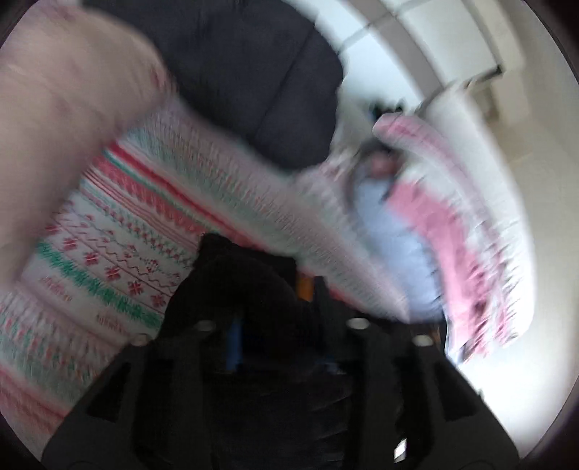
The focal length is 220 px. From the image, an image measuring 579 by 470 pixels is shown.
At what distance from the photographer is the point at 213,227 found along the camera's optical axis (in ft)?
0.92

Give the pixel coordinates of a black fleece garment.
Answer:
(250, 289)

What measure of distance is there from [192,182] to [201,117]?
105mm

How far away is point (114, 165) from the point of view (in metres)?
0.20

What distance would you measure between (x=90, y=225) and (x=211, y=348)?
0.690ft

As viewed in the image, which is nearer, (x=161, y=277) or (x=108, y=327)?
(x=108, y=327)

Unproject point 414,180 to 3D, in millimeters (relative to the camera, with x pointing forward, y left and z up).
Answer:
(351, -242, 93)

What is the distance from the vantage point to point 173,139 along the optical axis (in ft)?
0.89

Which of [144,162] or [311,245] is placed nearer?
[144,162]

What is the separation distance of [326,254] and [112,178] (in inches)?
14.21

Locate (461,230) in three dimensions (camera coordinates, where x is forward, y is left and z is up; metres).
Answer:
(0.334, -0.351, 0.002)

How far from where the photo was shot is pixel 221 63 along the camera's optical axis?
0.24 metres

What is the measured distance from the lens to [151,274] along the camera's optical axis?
0.21 metres

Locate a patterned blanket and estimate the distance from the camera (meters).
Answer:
(119,231), 0.197 meters

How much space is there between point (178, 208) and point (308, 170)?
281mm

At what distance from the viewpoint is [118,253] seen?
190mm

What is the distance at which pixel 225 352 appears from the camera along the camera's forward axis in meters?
0.07

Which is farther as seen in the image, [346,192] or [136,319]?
[346,192]

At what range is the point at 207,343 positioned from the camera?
72mm

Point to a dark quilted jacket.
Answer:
[253,72]
